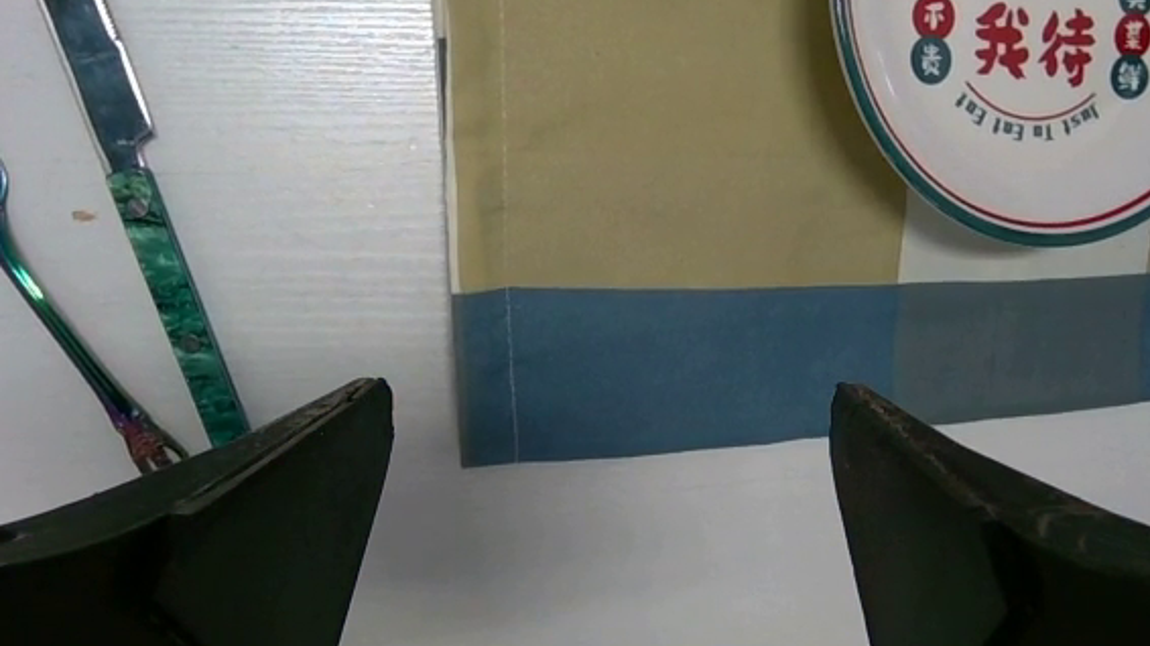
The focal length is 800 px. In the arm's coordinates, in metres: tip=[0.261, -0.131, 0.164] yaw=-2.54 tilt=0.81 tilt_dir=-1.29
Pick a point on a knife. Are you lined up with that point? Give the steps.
Knife: pixel (122, 161)
Going straight down, the gripper lands at: (494, 308)
Offset right in the picture ~ -0.117 m
Offset up in the picture ~ 0.051 m
Picture right, in the arm's axes = (cos(yaw), sin(yaw)) = (cos(-2.54), sin(-2.54)) = (-0.824, -0.566)
Picture up, in the arm's axes = (-sin(yaw), cos(yaw)) = (0.566, -0.824)
Move = offset right * picture right + offset up * picture up = -0.117 * (-0.824, -0.566) + 0.051 * (0.566, -0.824) = (0.125, 0.024) m
New position = tip + move = (0.261, -0.131) + (0.125, 0.024) = (0.386, -0.107) m
Distance to move = sqrt(0.125**2 + 0.024**2) = 0.127 m
Lined up (within 0.02 m)? 0.127 >= 0.02, so no
